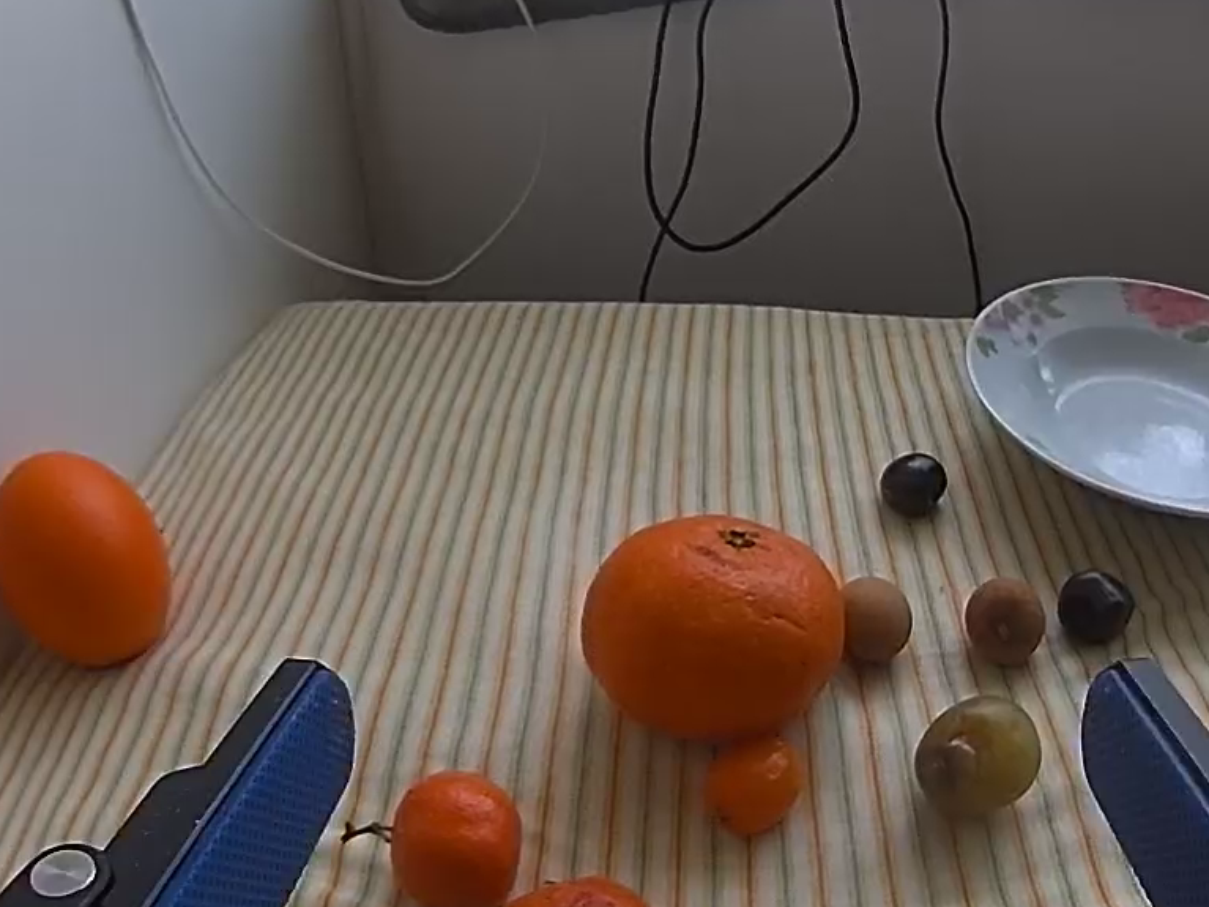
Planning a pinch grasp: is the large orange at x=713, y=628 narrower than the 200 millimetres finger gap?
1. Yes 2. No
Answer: 1. Yes
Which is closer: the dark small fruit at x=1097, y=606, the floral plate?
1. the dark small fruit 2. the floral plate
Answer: 1. the dark small fruit
